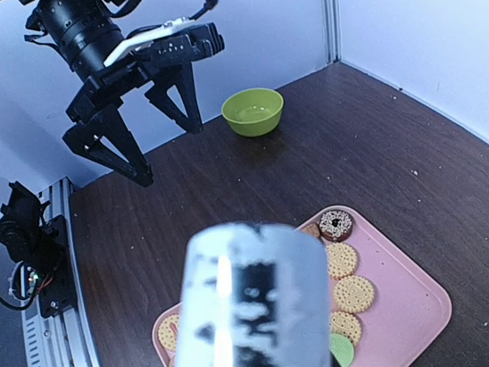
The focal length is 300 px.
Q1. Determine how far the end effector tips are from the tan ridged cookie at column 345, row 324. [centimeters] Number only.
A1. 24.6

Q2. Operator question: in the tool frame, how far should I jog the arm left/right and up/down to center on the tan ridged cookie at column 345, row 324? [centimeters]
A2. right by 9.9 and down by 18.1

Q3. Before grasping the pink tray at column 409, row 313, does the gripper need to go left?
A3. No

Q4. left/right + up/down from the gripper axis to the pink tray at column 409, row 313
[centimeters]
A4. right by 17.6 and down by 17.8

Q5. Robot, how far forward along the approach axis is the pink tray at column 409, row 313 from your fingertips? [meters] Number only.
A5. 0.132

